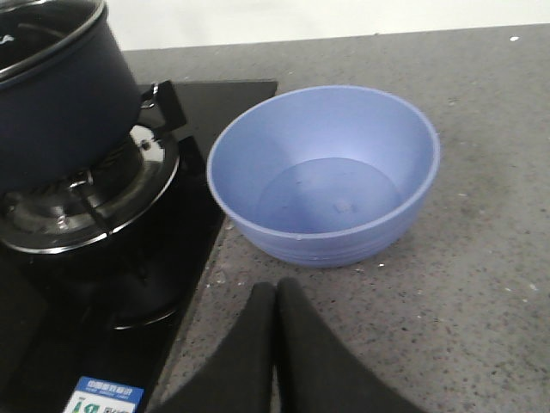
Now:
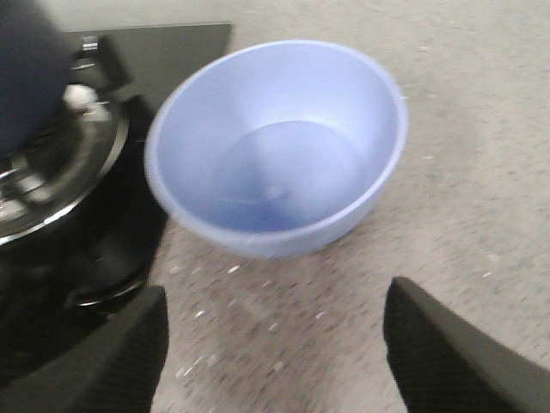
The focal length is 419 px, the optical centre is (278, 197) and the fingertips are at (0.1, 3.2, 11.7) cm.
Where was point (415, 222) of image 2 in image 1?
[451, 250]
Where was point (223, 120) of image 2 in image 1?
[269, 151]
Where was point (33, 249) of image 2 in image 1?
[89, 258]
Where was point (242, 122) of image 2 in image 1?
[286, 156]
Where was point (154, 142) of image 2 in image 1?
[210, 160]
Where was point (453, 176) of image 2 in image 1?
[486, 212]
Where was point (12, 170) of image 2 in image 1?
[86, 181]
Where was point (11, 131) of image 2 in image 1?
[89, 148]
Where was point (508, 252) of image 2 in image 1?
[545, 281]
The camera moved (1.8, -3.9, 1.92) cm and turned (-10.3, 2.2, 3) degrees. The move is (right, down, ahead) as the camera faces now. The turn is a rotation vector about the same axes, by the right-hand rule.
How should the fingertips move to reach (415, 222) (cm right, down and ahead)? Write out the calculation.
Same point in image 1: (451, 250)
Lens distortion: small
Without the rotation = (451, 250) rotated by (10.3, -2.2, -3) degrees = (432, 166)
Shift in y = 166 − 222 = -56 px
Pixels from centre = 166 − 197 = -31 px
Depth = (focal length × move down − pixels from centre × move ahead) / shift = (419 × (-3.9) − (-31) × 1.92) / (-56) = (-1634.1 − (-59.52)) / (-56) = -1574.58 / (-56) = 28.1 cm
Right of the camera = (x − centre x) × depth / focal length = (415 − 278) × 28.1 / 419 = 9.2 cm
Down from the camera = (y − centre y) × depth / focal length = (222 − 197) × 28.1 / 419 = 1.7 cm
Offset = (right, down, depth) − fingertips = (9.2, 1.7, 28.1) − (0.1, 3.2, 11.7) = (9.1, -1.5, 16.4) cm
Between the fingers? no
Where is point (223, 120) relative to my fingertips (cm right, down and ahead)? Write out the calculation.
Same point in image 1: (269, 151)
Lens distortion: small
Without the rotation = (269, 151) rotated by (10.3, -2.2, -3) degrees = (248, 73)
Shift in y = 73 − 120 = -47 px
Pixels from centre = 73 − 197 = -124 px
Depth = (focal length × move down − pixels from centre × move ahead) / shift = (419 × (-3.9) − (-124) × 1.92) / (-47) = (-1634.1 − (-238.08)) / (-47) = -1396.02 / (-47) = 29.7 cm
Right of the camera = (x − centre x) × depth / focal length = (223 − 278) × 29.7 / 419 = -3.9 cm
Down from the camera = (y − centre y) × depth / focal length = (120 − 197) × 29.7 / 419 = -5.5 cm
Offset = (right, down, depth) − fingertips = (-3.9, -5.5, 29.7) − (0.1, 3.2, 11.7) = (-4.0, -8.7, 18.0) cm
Between the fingers? no
